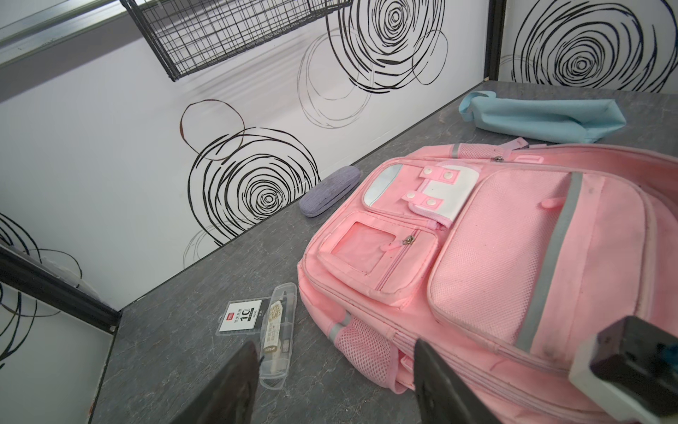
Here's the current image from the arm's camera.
Which way the bag at (491, 251) moves to reach the white card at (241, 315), left or right in the image: left.
the on-screen vertical direction for getting the bag at (491, 251) to the white card is down
Pushing the white card to the bag at (491, 251) moves it, in depth from the camera, closer
